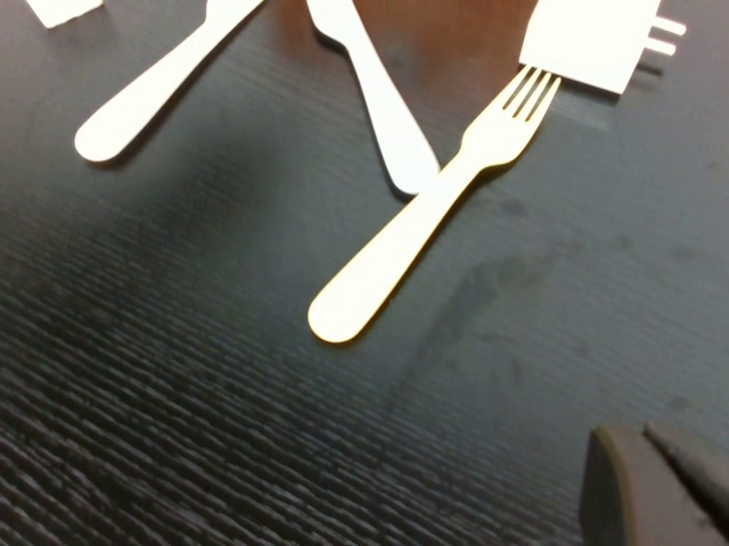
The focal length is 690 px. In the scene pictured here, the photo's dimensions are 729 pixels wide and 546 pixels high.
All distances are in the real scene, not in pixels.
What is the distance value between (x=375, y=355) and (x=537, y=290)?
0.075m

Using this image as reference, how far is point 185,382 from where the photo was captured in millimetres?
274

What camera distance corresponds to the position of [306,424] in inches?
10.48

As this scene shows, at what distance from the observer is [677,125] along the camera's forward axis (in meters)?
0.335

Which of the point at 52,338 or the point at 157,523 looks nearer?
the point at 157,523

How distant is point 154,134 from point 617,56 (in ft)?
0.729

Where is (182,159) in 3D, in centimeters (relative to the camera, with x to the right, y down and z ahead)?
(-8.4, -6.0, 32.3)

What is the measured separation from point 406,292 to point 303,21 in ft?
0.551

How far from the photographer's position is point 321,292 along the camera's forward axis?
290mm

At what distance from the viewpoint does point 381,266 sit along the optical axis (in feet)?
0.964

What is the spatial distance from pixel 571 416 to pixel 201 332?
15.1 cm

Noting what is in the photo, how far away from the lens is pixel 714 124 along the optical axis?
33.6 centimetres

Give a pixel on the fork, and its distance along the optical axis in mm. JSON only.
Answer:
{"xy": [428, 222], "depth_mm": 303}

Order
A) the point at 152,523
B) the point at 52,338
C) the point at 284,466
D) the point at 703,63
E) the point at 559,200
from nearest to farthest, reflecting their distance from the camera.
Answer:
the point at 284,466 < the point at 152,523 < the point at 52,338 < the point at 559,200 < the point at 703,63

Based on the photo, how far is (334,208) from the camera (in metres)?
0.312

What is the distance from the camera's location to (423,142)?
1.070 ft

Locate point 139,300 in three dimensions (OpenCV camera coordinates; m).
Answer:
(-0.093, 0.005, 0.290)

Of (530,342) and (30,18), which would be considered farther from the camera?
(30,18)
